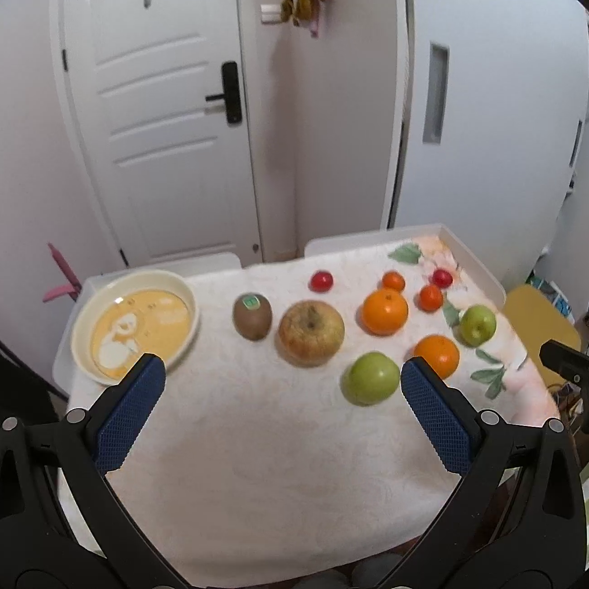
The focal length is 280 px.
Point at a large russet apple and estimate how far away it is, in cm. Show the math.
Pixel: (311, 332)
Endpoints: (277, 329), (344, 338)
Apparent size = sqrt((344 - 277)^2 + (338 - 329)^2) = 68 px
Real size: about 7.1 cm
Distance = focal length * real size / apparent size = 280 * 7.1 / 68 = 29.2 cm
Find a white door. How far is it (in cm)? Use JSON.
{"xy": [169, 136], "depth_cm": 98.9}
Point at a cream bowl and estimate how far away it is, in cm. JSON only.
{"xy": [135, 324], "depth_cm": 35.5}
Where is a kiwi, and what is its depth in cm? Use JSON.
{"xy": [253, 316], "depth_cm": 32.9}
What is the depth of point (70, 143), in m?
0.843
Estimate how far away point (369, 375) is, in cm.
24.8
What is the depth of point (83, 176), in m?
0.963
